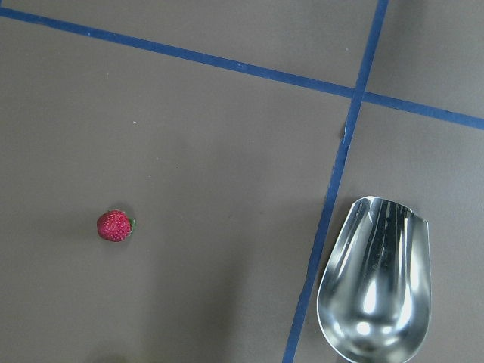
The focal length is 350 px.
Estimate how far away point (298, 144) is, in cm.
35.2
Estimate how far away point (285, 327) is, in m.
0.35
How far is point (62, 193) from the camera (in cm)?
36.9
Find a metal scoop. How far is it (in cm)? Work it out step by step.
Location: (374, 286)
Edges: (321, 279), (431, 279)
Size in pixels = 431 - 321 = 110 px
True size ≈ 10.1 cm
Distance from the camera = focal length * true size / size in pixels = 350 * 10.1 / 110 = 32.1 cm
